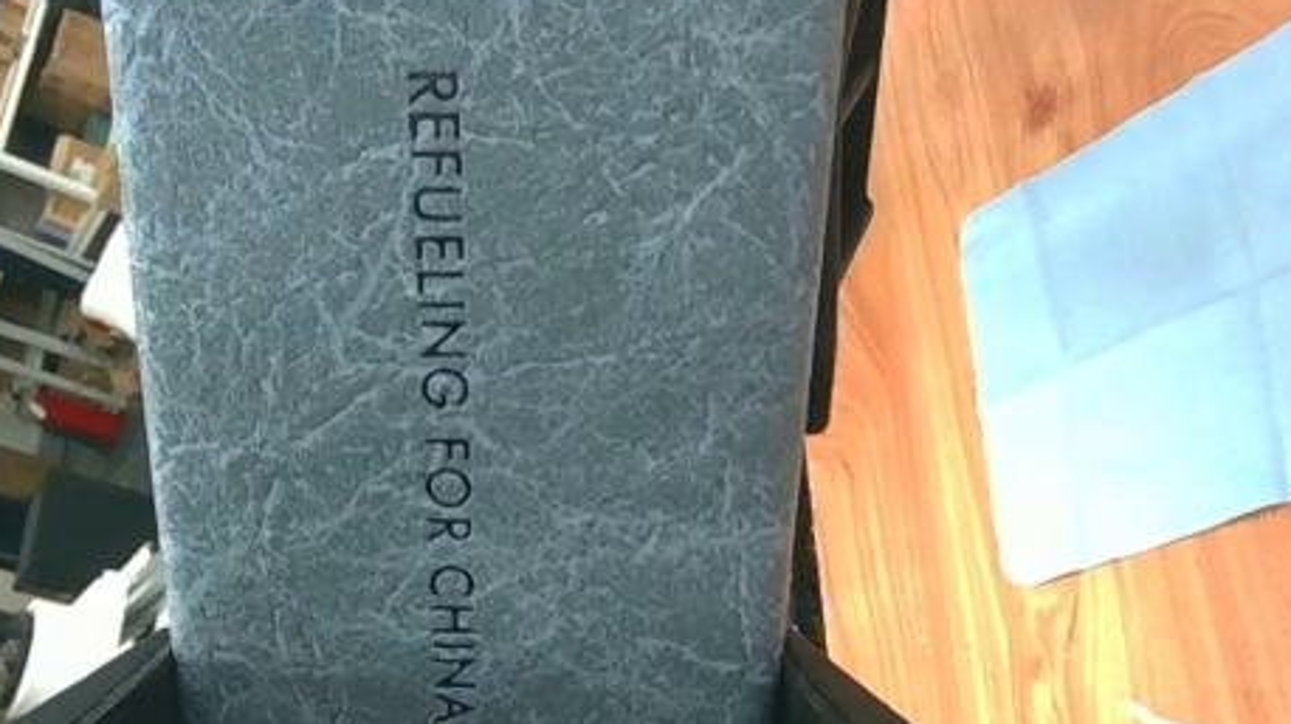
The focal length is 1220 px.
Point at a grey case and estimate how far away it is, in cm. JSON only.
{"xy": [474, 38], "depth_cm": 10.1}
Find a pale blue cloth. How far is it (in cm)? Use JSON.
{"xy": [1255, 328], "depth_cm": 31.3}
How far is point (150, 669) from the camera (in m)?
0.13
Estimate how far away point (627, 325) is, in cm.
11.2
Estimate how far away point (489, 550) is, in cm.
12.2
